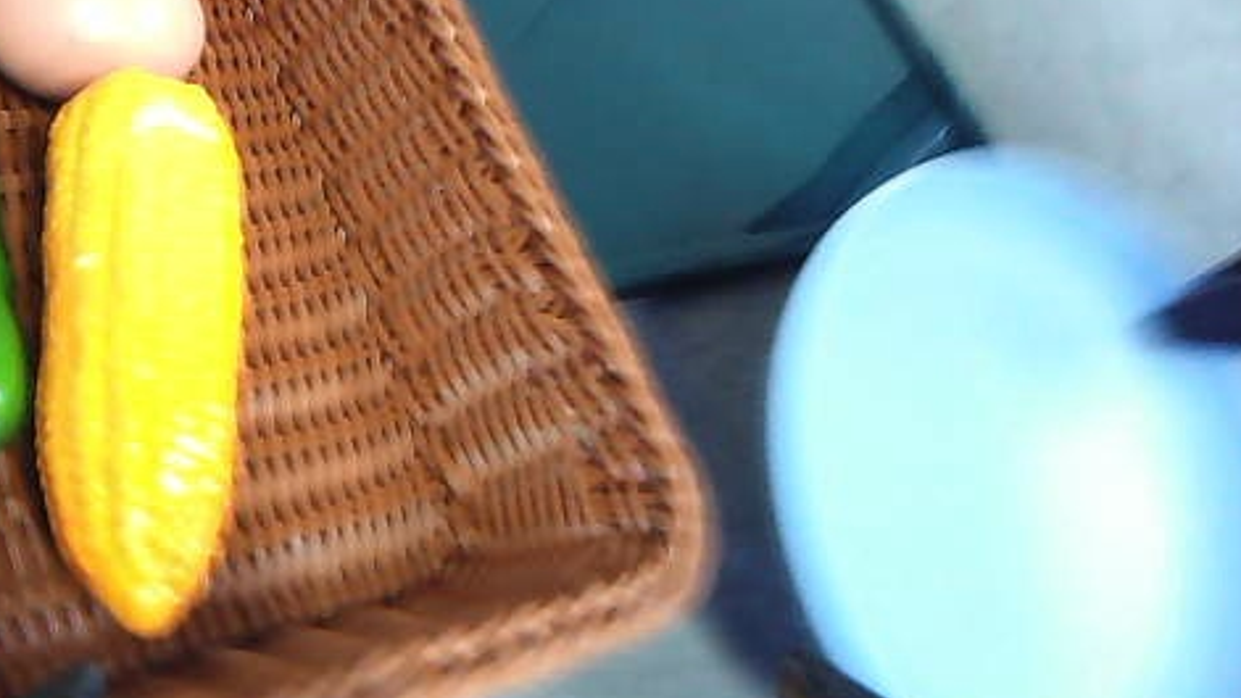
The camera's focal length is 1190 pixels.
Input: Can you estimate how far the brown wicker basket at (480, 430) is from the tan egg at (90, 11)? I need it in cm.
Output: approx. 14.9 cm
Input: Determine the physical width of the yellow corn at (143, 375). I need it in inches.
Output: approx. 1.7 in
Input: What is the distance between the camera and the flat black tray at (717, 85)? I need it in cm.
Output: approx. 48.3 cm
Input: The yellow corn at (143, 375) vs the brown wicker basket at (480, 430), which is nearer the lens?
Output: the yellow corn
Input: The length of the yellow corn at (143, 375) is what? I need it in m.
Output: approx. 0.133 m
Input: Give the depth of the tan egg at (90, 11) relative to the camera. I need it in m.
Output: approx. 0.310 m
